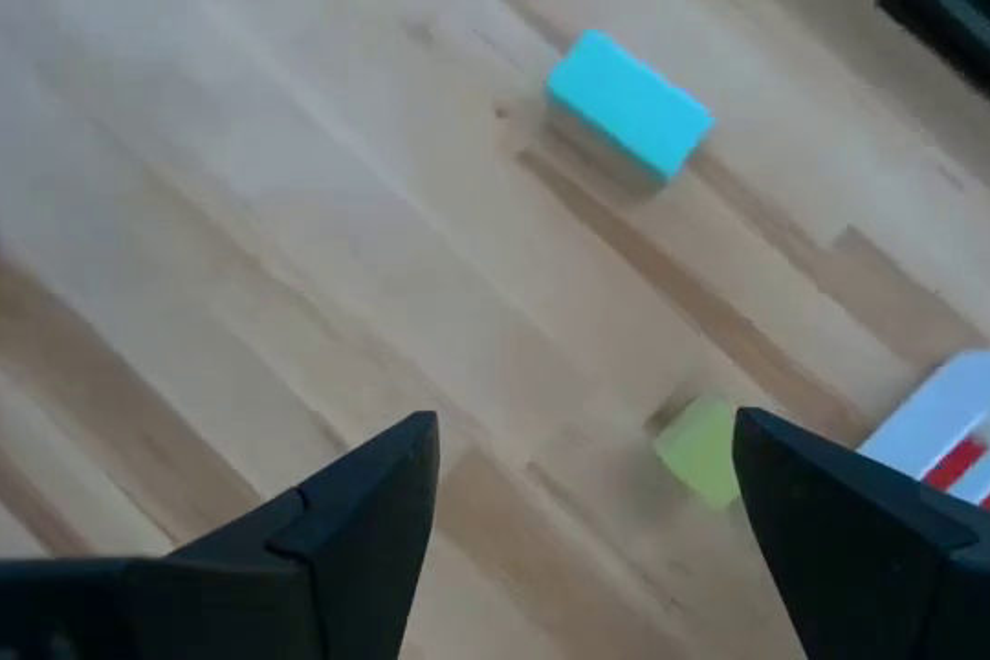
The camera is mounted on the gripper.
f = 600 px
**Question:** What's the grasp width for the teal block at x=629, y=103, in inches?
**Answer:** 1.2 inches.

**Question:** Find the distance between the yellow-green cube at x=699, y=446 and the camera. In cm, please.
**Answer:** 21.2 centimetres.

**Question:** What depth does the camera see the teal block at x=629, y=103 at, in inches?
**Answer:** 8.9 inches.

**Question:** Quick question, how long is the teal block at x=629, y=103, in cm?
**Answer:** 6.0 centimetres.

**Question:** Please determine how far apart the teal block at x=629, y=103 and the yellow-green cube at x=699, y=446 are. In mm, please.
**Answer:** 131 millimetres.

